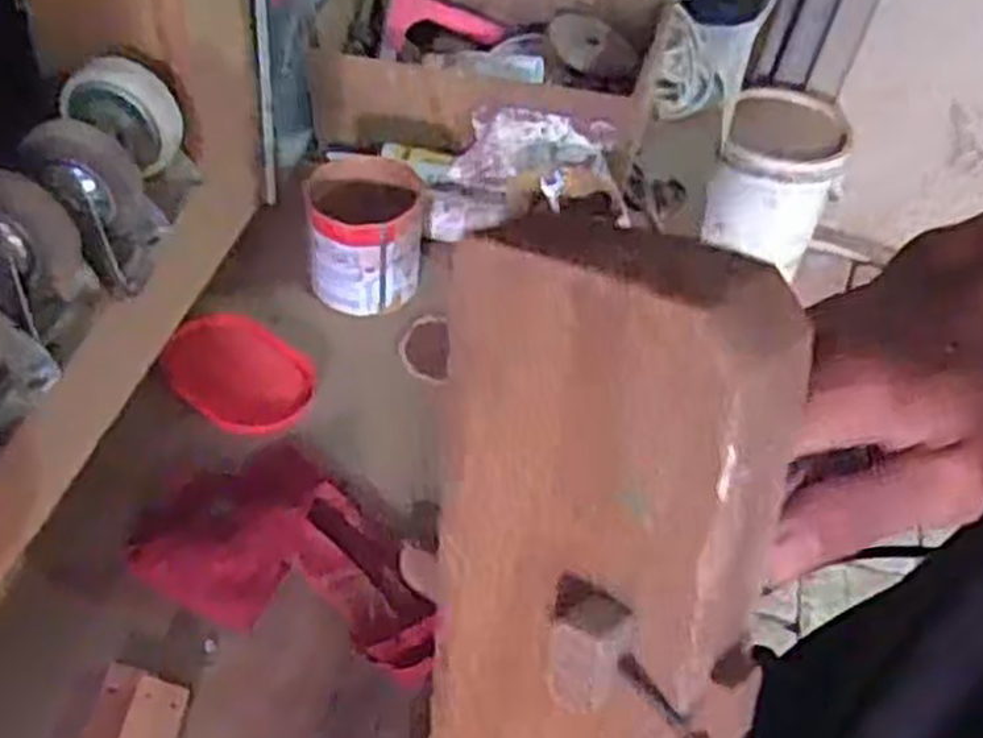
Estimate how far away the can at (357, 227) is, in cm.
94.2
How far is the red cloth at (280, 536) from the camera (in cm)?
74.8
